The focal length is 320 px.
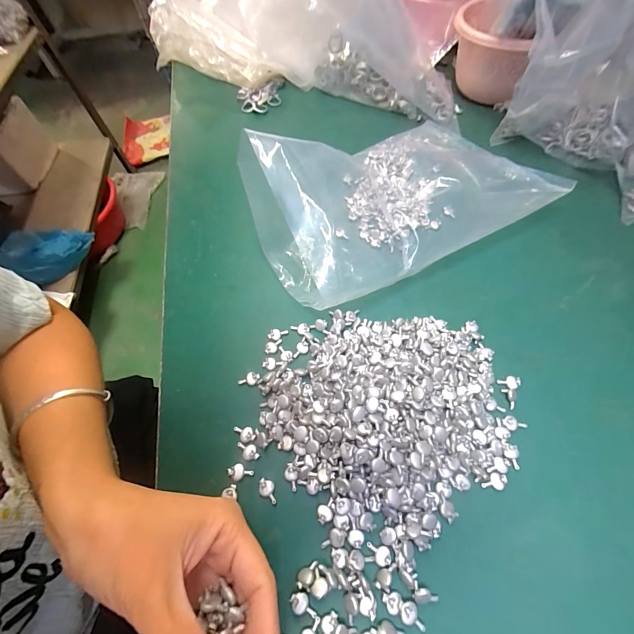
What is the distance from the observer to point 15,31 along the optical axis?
1.020 meters

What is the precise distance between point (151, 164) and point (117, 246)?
1.746 ft

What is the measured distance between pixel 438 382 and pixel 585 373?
0.415 ft

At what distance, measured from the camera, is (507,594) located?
7.82 inches

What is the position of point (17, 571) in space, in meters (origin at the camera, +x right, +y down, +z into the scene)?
(-0.165, 0.140, 0.176)

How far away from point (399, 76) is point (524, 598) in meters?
0.588

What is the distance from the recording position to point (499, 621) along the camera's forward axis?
0.192 meters

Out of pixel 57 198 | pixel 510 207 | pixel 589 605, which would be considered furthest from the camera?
pixel 57 198

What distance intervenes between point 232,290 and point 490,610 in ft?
1.009

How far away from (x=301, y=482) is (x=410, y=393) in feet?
0.338

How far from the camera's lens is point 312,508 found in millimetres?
223

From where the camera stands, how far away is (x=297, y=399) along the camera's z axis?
25.2 cm

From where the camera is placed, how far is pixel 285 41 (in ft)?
1.745

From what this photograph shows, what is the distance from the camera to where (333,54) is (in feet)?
1.677

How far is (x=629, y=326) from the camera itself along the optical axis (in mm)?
283

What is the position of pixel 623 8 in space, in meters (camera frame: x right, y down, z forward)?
(0.272, -0.274, 0.285)

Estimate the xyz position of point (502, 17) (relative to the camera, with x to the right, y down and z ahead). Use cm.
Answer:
(20.7, -33.4, 35.8)

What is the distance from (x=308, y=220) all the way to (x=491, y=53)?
1.113 feet

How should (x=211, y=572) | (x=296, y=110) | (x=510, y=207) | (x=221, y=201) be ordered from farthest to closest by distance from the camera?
1. (x=296, y=110)
2. (x=221, y=201)
3. (x=510, y=207)
4. (x=211, y=572)

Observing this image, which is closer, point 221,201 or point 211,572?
point 211,572

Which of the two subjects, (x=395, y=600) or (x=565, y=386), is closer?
(x=395, y=600)

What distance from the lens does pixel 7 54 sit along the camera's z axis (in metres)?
1.019
